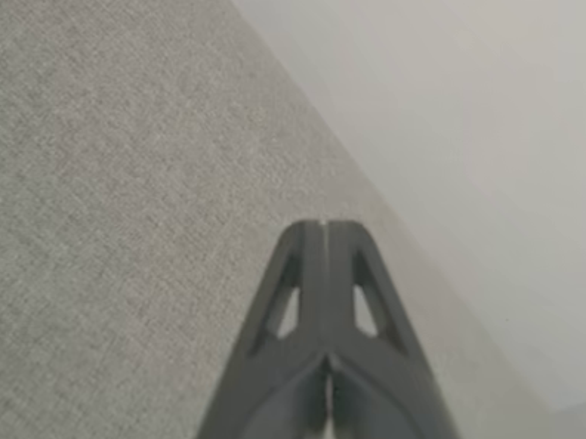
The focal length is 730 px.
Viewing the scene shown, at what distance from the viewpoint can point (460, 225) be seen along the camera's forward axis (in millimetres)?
728

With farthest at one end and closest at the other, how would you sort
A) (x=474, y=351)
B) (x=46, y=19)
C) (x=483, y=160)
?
(x=483, y=160) → (x=474, y=351) → (x=46, y=19)

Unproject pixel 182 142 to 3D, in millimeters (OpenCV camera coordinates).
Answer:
(-47, -33, 312)

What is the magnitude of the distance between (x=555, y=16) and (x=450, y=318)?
28.8cm

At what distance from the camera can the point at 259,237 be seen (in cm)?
32.6

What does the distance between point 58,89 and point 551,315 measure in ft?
2.115

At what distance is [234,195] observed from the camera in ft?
1.071

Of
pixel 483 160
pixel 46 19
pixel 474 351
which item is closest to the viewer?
pixel 46 19

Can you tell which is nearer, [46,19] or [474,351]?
[46,19]

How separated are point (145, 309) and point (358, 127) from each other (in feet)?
1.525

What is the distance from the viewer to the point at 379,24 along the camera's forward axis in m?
0.624

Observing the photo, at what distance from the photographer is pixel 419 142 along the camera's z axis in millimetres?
683

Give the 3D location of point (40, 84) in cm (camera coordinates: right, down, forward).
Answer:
(-8.8, -4.7, 25.7)

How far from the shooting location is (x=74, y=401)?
21.1cm

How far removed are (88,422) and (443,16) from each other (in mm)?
501

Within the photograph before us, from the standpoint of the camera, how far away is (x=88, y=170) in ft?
0.836

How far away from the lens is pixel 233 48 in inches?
16.21

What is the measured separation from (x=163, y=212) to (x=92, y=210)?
0.035 metres

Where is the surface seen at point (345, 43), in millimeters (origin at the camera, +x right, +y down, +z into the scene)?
(47, -157, 638)

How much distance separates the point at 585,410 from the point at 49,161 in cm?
76.2

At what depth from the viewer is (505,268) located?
0.747 m
